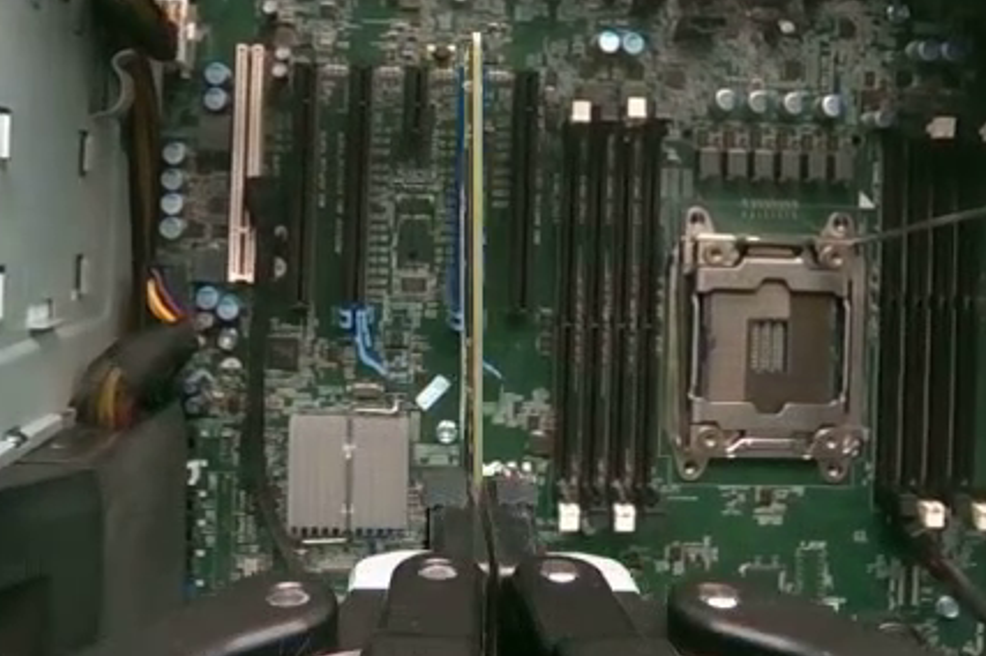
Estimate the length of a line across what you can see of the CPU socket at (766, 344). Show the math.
Real span ≈ 8.3 cm
Edges: (765, 457), (768, 238)
Span in pixels = √((768 - 765)² + (457 - 238)²) = 219 px
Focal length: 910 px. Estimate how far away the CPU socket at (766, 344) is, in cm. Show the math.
Distance = focal length × real span / span in pixels = 910 × 8.3 / 219 = 34.5 cm
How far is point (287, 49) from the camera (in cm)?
33.1
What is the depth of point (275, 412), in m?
0.34
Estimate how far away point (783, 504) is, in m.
0.35
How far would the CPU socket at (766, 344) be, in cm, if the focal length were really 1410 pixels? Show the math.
Distance = focal length × real span / span in pixels = 1410 × 8.3 / 219 = 53.4 cm
